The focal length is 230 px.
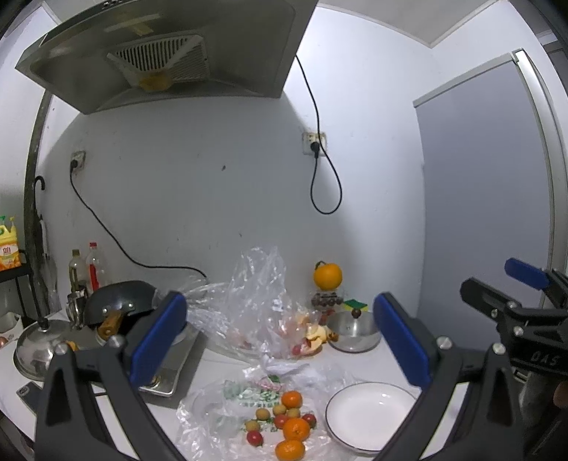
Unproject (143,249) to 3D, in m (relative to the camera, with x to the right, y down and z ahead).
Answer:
(-0.513, 0.071, 0.708)

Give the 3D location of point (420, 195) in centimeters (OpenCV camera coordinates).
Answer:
(64.5, -16.4, 91.6)

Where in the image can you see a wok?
(121, 300)

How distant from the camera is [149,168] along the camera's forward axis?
700 millimetres

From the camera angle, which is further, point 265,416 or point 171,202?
point 171,202

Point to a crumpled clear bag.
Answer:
[253, 306]

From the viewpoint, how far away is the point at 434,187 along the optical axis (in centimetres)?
63.2

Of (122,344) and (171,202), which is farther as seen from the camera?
(171,202)

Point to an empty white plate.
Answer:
(368, 416)

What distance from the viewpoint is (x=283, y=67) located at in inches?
22.32

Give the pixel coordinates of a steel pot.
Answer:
[353, 330]

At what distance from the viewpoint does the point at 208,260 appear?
757 millimetres

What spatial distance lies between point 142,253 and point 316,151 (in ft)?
2.442

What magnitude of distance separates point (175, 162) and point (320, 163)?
53.5cm

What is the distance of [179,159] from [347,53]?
0.932 metres

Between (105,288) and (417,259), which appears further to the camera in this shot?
(417,259)

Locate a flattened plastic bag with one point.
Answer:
[220,409]

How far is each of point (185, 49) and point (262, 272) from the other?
683 mm

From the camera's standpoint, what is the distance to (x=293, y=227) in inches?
31.80

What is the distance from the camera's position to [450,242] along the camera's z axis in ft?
1.888

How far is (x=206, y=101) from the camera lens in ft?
2.382

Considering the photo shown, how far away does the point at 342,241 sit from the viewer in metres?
0.846
